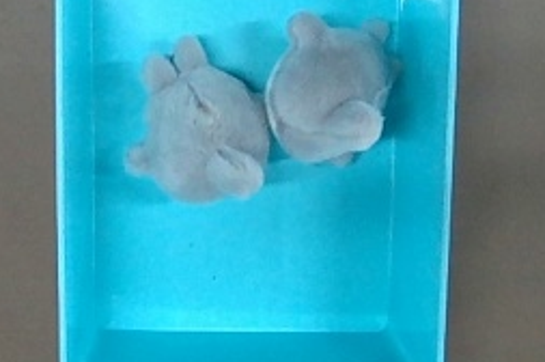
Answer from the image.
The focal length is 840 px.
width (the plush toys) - 8.6 cm
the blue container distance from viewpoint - 62.7 cm
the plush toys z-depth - 54.3 cm
